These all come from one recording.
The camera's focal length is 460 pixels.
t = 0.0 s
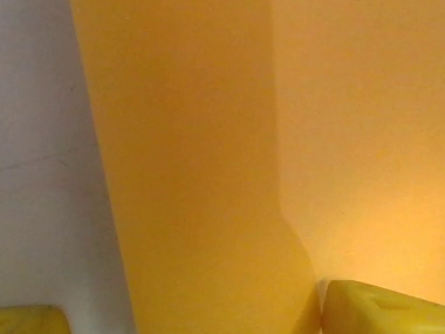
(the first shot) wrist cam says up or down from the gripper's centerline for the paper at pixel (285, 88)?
Up.
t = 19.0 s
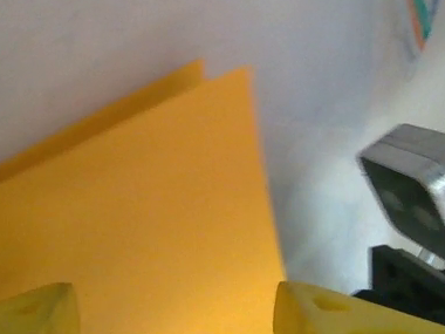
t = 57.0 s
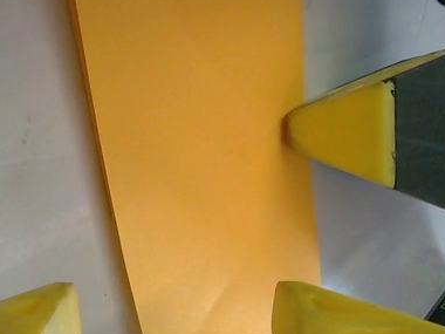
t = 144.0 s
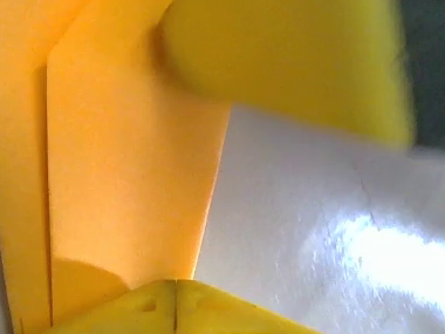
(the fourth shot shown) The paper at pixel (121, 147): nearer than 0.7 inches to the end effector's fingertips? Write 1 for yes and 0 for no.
0
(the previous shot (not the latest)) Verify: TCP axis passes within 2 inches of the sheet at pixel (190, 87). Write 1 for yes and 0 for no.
1
